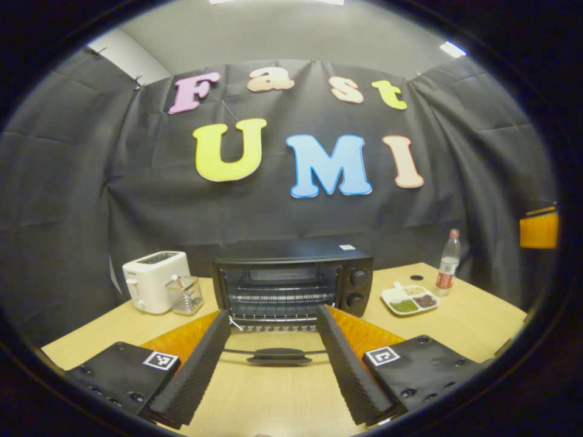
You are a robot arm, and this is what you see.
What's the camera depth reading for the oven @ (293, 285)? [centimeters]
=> 61.4 centimeters.
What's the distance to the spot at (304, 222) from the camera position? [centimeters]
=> 81.9 centimeters.
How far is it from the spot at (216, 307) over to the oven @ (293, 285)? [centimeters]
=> 26.7 centimeters.
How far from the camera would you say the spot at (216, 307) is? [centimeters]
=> 52.8 centimeters.
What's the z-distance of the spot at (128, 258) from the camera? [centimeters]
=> 70.6 centimeters.
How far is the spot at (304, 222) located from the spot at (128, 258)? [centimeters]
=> 90.6 centimeters.
